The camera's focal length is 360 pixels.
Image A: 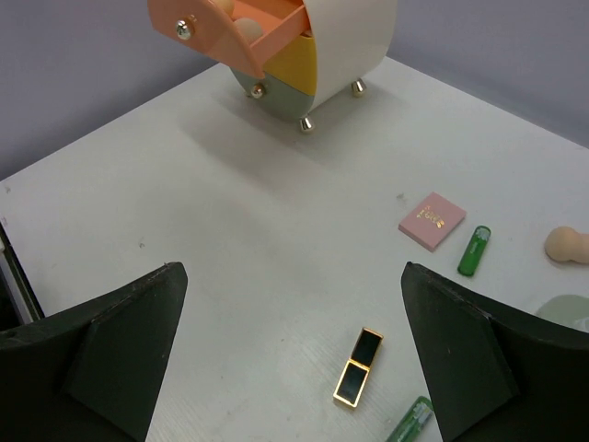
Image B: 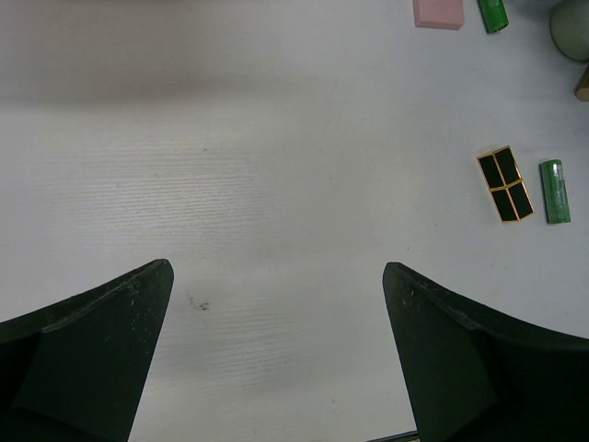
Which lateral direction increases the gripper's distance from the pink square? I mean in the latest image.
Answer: Left
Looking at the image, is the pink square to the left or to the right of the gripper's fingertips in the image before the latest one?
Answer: Right
